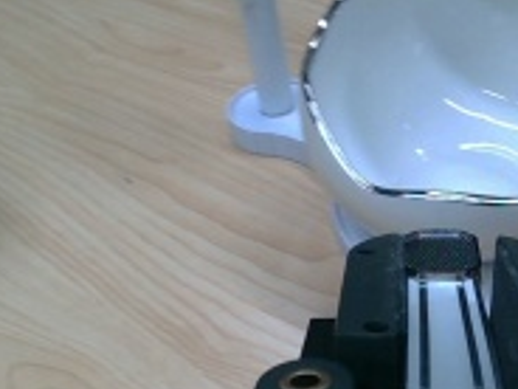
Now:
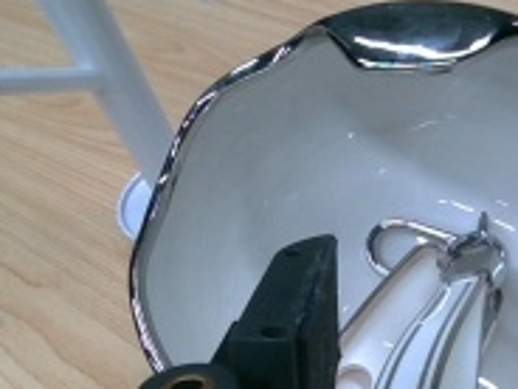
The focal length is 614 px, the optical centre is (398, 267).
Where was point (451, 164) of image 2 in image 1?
[492, 70]
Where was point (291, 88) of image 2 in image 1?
out of view
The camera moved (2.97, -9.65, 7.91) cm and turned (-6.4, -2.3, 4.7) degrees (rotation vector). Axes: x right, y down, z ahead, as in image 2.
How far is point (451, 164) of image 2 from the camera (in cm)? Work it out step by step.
Same point in image 1: (492, 70)
Lens distortion: small
Without the rotation = (492, 70) rotated by (6.4, 2.3, -4.7) degrees = (502, -19)
Disparity in y = -19 − 164 = -183 px
Pixels from centre = -19 − 267 = -286 px
Depth = (focal length × move down − pixels from centre × move ahead) / disparity = (614 × (-9.65) − (-286) × 7.91) / (-183) = (-5925.1 − (-2262.26)) / (-183) = -3662.84 / (-183) = 20.0 cm
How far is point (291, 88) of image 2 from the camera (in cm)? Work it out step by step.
Same point in image 1: out of view, so can't triangulate
Depth by eye ≈ 16.9 cm
